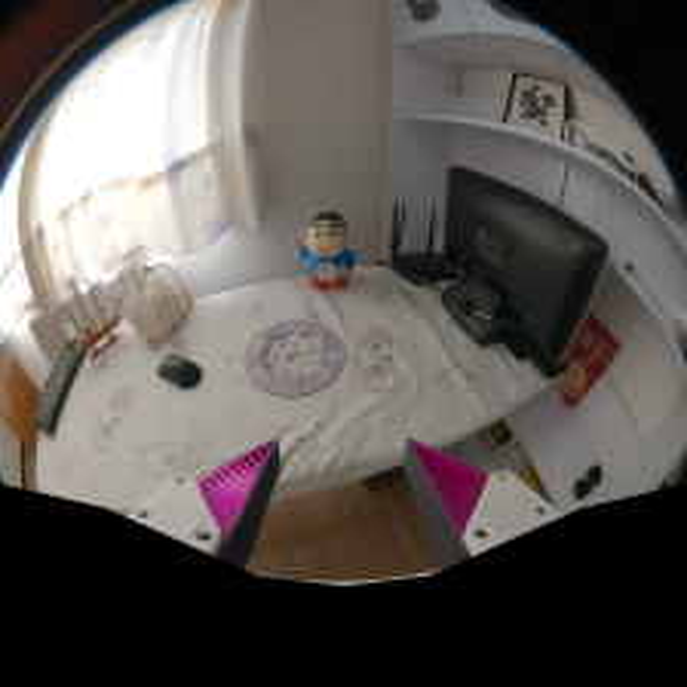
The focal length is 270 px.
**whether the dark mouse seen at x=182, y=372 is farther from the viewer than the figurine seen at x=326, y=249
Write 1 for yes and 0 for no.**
0

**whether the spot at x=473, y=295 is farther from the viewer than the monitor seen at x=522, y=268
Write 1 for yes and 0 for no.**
1

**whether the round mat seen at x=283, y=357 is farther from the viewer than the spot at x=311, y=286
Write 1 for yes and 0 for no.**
0

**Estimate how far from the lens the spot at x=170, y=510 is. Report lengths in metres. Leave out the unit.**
0.067

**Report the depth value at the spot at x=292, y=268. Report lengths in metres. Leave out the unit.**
1.021

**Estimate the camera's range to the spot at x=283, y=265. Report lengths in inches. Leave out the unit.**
39.4

